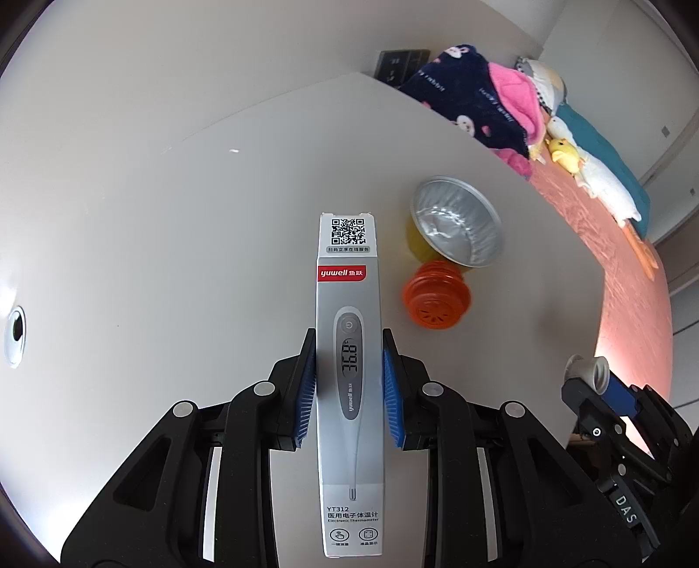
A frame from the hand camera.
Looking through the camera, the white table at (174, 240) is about 175 millimeters away.
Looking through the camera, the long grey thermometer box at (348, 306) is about 107 millimeters away.
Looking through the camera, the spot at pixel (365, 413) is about 94 millimeters away.
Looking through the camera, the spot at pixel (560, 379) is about 186 millimeters away.
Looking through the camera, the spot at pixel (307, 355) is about 95 millimeters away.
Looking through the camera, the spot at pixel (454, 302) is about 155 millimeters away.
